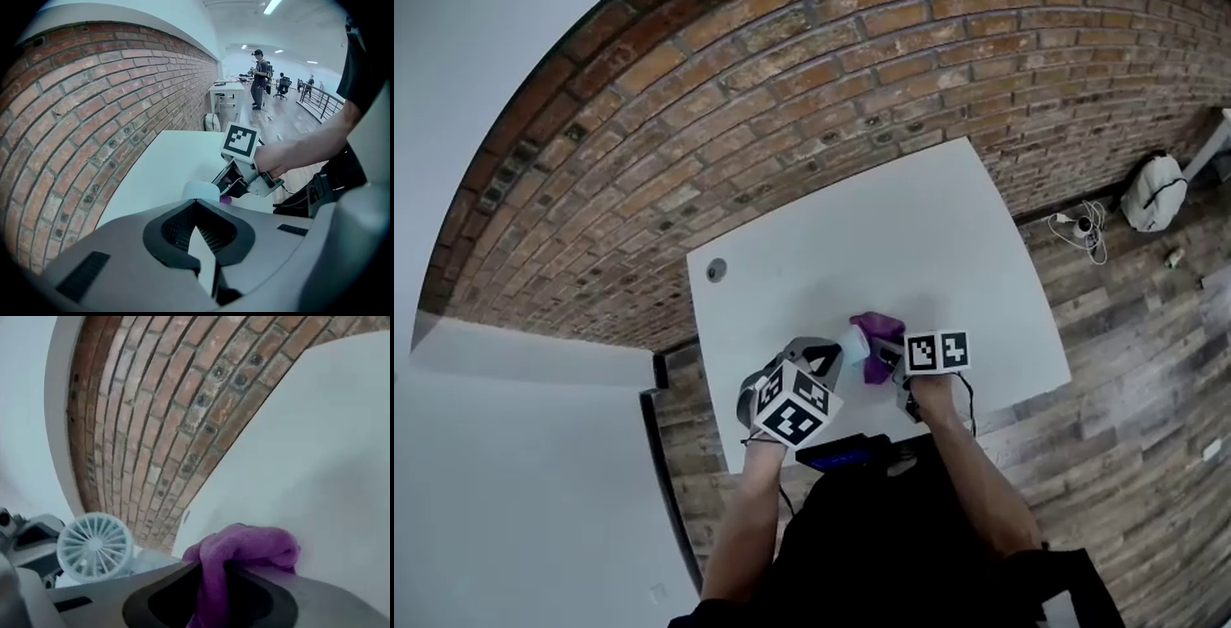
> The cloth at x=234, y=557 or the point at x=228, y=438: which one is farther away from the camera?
The point at x=228, y=438
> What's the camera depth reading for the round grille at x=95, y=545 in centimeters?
7.8 cm
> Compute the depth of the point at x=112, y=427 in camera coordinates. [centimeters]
47.8 cm
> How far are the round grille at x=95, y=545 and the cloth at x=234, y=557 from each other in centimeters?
11.2 cm
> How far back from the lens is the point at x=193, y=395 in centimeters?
37.6 cm
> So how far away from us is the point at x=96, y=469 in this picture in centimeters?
61.7 cm
